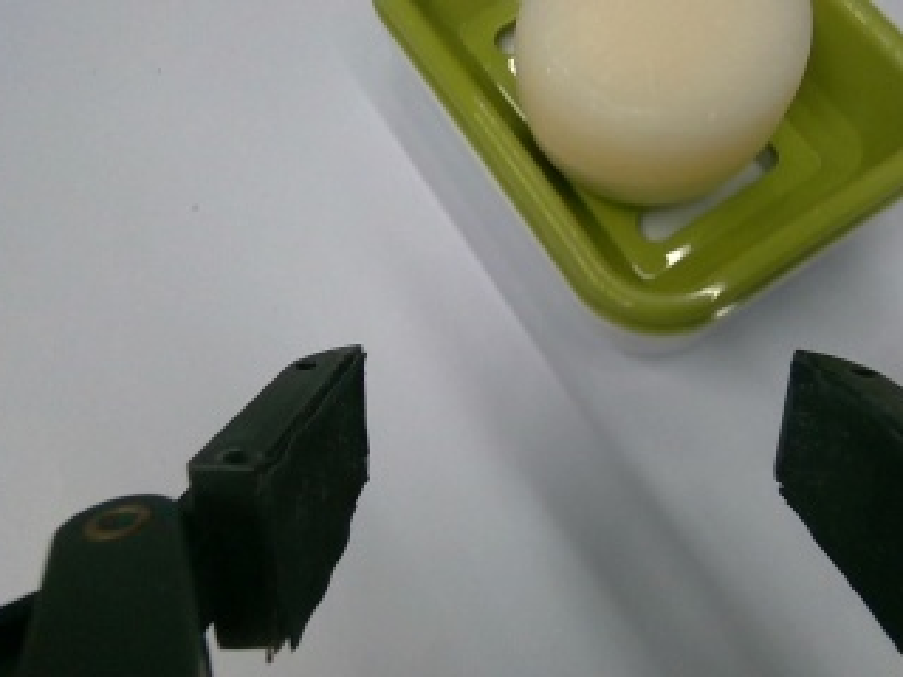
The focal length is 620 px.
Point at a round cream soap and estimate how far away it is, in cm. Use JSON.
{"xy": [656, 77], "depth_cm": 12.6}
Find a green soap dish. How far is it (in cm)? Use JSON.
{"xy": [847, 159], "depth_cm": 15.6}
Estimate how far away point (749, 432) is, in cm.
14.9
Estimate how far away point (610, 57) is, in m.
0.13
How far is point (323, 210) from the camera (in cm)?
17.6
